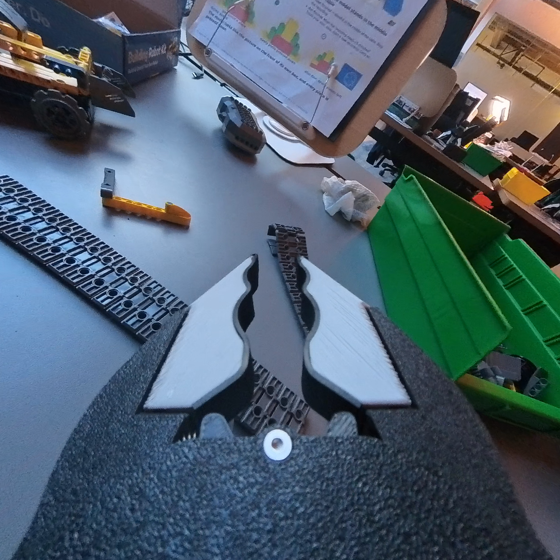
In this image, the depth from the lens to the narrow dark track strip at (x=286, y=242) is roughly 26.6 centimetres.
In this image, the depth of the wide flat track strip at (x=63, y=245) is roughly 17.0 centimetres.
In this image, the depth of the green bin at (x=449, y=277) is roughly 21.9 centimetres.
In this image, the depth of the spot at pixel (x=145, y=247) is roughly 20.6 centimetres.
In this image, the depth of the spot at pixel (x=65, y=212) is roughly 19.5 centimetres.
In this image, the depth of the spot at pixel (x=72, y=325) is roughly 14.8 centimetres.
